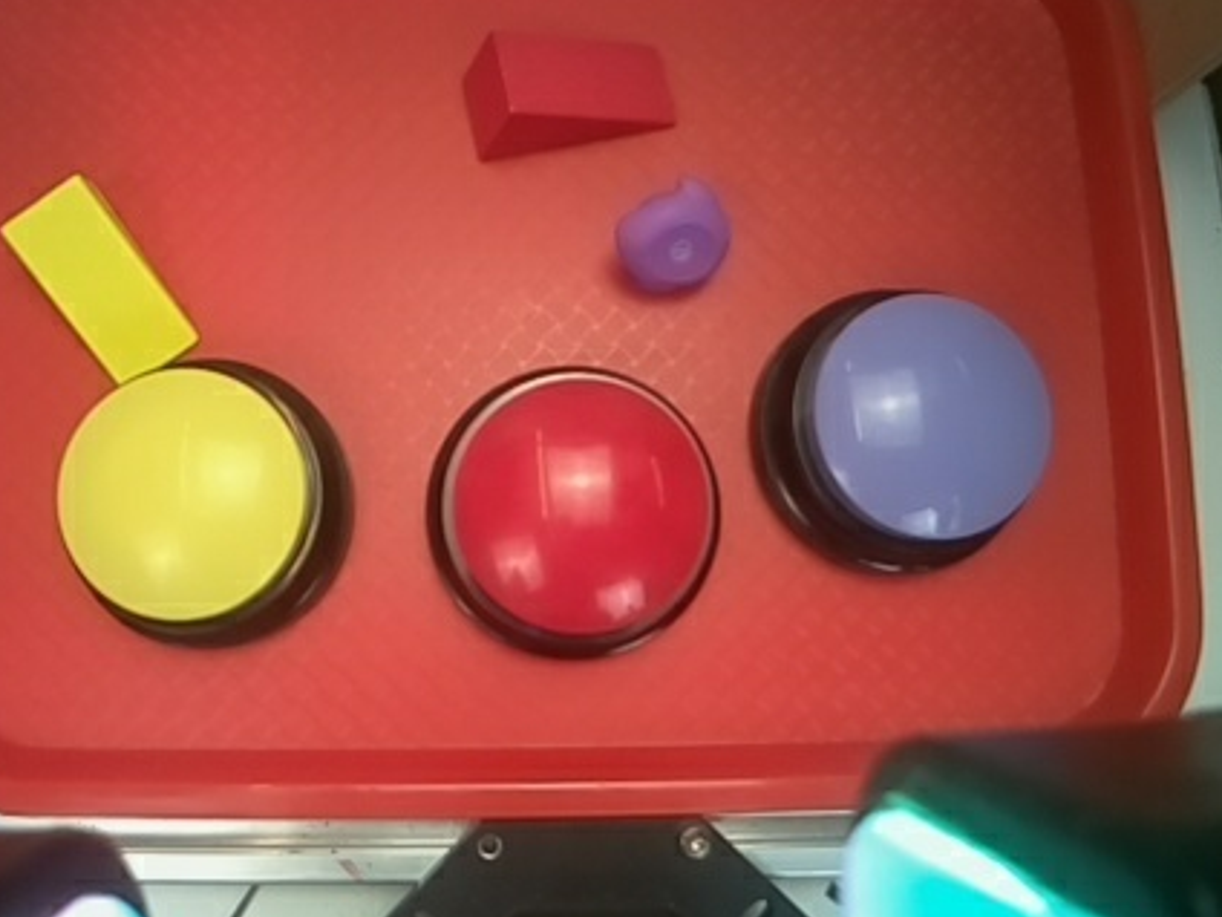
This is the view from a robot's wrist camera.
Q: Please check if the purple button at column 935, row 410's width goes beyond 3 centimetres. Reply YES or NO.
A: YES.
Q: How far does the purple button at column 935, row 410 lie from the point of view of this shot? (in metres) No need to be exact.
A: About 0.27 metres.
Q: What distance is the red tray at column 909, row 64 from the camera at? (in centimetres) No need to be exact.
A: About 31 centimetres.
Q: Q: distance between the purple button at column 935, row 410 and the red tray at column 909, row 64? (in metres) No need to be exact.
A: About 0.13 metres.
